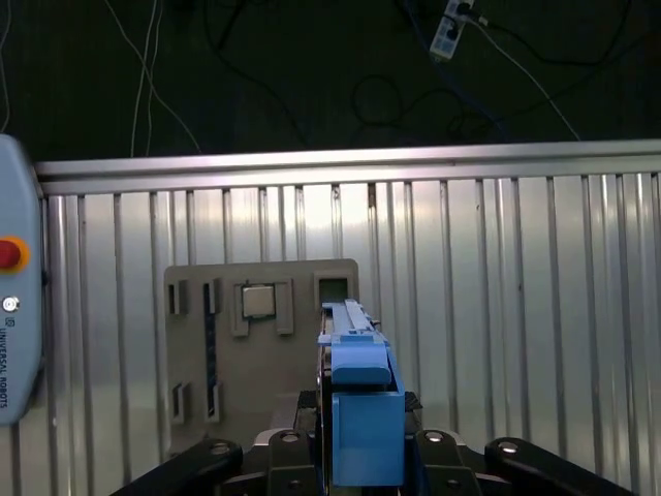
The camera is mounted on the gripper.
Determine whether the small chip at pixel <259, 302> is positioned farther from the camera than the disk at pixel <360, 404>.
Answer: yes
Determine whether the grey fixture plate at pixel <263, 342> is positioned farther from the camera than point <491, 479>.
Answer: yes
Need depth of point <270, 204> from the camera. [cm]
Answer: 45.2 cm
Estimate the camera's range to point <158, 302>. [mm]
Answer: 448 mm
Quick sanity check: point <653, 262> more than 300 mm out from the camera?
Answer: yes
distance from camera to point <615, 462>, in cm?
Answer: 45.0 cm
